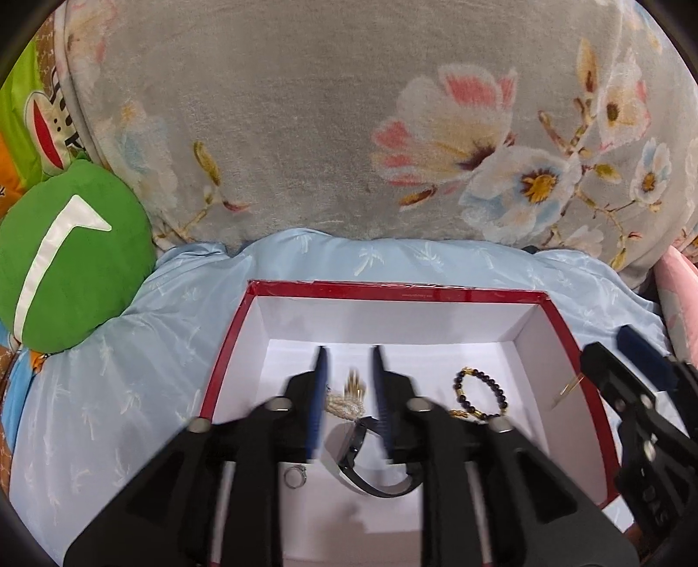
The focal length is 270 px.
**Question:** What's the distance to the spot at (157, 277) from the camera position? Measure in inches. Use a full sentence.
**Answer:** The depth of the spot at (157, 277) is 14.0 in.

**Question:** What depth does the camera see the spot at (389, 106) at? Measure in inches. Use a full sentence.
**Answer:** From the lens, the spot at (389, 106) is about 9.8 in away.

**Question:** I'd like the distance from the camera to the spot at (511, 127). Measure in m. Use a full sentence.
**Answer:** The z-distance from the camera to the spot at (511, 127) is 0.252 m.

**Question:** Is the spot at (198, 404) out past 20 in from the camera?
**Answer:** no

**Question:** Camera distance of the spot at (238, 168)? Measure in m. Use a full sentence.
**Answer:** Looking through the camera, the spot at (238, 168) is about 0.308 m away.

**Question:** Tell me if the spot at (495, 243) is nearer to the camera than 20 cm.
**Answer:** no

